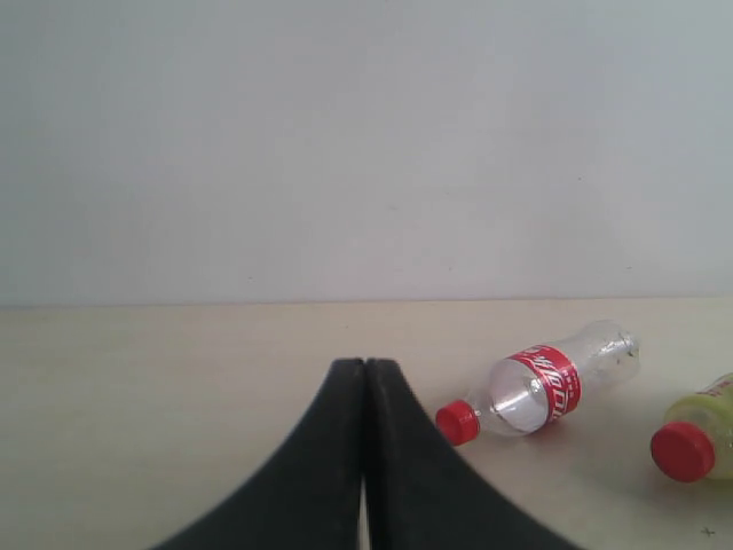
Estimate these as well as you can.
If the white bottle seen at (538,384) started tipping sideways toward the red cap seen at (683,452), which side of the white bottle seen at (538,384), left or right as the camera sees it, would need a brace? right
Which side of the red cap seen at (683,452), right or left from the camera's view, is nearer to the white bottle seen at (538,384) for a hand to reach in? left
